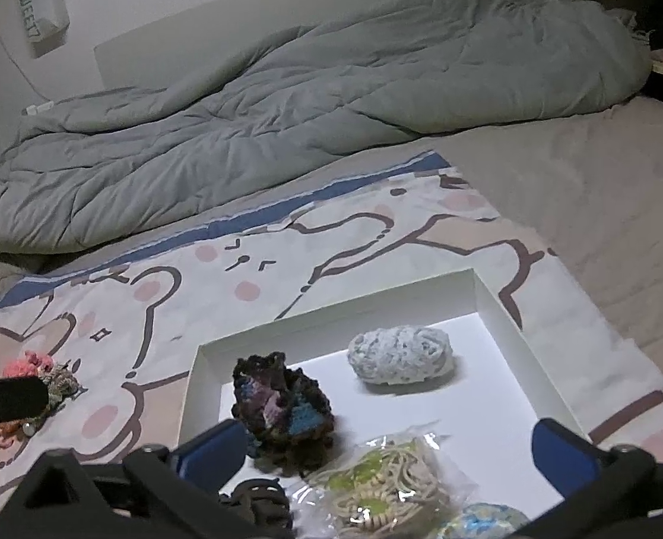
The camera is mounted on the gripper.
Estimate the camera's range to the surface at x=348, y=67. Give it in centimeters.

91.9 cm.

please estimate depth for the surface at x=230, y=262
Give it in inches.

23.7 in.

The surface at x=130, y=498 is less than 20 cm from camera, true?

Yes.

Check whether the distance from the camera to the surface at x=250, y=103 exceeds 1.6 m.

No.

